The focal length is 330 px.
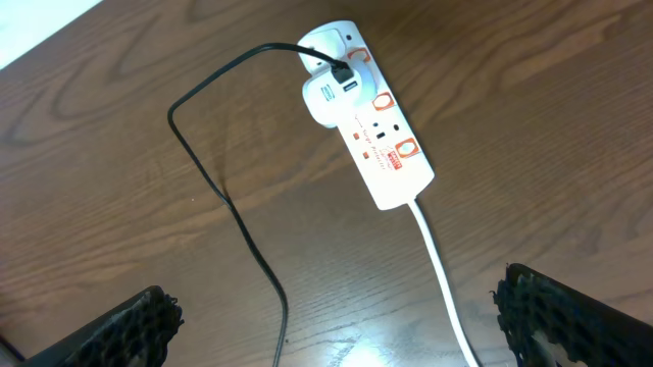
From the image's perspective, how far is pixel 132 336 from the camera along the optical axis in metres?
0.080

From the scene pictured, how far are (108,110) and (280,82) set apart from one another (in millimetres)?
240

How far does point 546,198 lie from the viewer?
322 millimetres

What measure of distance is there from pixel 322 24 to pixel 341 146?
0.141 meters

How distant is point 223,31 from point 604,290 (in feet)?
1.607

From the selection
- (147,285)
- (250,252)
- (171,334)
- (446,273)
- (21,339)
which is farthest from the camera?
(21,339)

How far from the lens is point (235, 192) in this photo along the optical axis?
0.393 metres

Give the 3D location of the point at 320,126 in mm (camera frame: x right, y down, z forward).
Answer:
(-3, -62, 373)

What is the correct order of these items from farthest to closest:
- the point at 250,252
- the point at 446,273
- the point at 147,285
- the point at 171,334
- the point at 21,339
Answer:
the point at 21,339 > the point at 147,285 > the point at 250,252 > the point at 446,273 > the point at 171,334

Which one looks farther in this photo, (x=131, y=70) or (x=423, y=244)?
(x=131, y=70)

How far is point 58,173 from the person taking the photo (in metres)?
0.450

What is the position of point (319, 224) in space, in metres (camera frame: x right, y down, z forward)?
(-0.004, 0.048, 0.369)

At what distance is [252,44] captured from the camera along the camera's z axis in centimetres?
39.4

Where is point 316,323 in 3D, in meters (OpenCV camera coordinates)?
(-0.007, 0.157, 0.366)

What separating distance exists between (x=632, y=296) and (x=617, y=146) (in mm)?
140

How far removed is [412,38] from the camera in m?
0.354

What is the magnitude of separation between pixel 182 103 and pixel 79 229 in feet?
0.734

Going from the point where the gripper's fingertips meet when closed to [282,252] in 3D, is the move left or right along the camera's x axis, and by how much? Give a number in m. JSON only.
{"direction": "left", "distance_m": 0.047}

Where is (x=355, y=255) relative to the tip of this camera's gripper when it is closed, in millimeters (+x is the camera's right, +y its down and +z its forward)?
(35, 45, 264)

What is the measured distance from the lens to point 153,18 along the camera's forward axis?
0.425 meters

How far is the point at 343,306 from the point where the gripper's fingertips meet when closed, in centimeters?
28.5

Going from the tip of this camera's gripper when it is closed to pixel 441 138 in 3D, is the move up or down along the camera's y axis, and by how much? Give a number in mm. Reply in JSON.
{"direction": "up", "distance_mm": 80}

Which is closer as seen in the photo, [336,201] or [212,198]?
[336,201]

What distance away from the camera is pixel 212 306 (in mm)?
395

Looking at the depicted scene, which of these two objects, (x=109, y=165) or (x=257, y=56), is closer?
(x=257, y=56)

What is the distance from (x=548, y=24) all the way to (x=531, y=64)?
0.139ft

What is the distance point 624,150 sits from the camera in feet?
1.014
